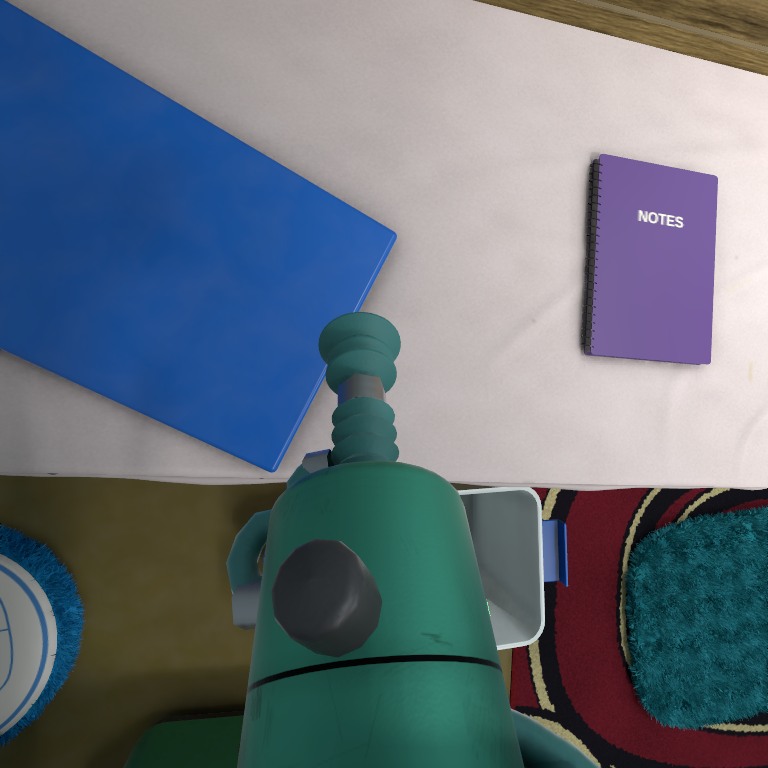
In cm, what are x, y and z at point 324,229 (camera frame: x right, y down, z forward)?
(-5.3, -13.6, 36.1)

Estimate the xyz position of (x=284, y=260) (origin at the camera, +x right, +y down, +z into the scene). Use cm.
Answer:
(-8.6, -10.7, 35.4)

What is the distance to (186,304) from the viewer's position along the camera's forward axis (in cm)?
33.8

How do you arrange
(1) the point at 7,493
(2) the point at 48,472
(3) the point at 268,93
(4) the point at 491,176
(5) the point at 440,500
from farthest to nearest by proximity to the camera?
(1) the point at 7,493, (4) the point at 491,176, (3) the point at 268,93, (2) the point at 48,472, (5) the point at 440,500

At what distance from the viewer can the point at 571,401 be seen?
427 mm

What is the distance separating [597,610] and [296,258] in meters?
0.965

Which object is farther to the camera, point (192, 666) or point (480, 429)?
point (192, 666)

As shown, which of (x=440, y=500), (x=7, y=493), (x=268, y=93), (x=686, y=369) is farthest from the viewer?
(x=7, y=493)

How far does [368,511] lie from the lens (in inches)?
2.56

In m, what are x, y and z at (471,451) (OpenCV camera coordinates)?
(0.087, 0.067, 0.405)

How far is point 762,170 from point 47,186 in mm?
732

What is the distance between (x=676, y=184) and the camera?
0.441 meters

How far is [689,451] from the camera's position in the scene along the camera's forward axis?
0.454 m

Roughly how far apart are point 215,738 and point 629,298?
0.862m

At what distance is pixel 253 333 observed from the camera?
0.348 m

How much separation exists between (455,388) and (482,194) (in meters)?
0.198

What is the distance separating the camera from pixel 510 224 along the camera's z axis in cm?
41.5

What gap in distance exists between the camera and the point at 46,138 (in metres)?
0.320

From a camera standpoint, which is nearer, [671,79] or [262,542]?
[262,542]

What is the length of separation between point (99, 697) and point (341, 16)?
3.429ft

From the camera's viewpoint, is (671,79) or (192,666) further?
(192,666)

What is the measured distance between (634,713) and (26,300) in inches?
50.58

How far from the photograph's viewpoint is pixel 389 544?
0.061 meters
